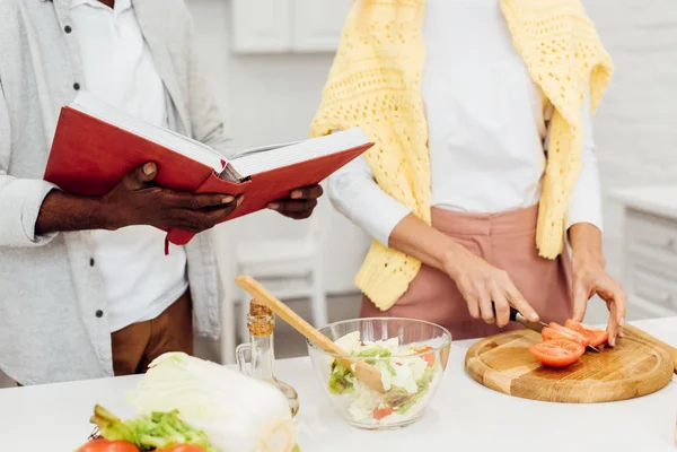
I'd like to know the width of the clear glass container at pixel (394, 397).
~19 centimetres

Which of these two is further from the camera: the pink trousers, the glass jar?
the pink trousers

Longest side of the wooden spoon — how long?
~27 centimetres

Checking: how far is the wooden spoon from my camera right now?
~177 centimetres

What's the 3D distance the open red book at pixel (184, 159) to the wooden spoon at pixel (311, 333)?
~31 centimetres

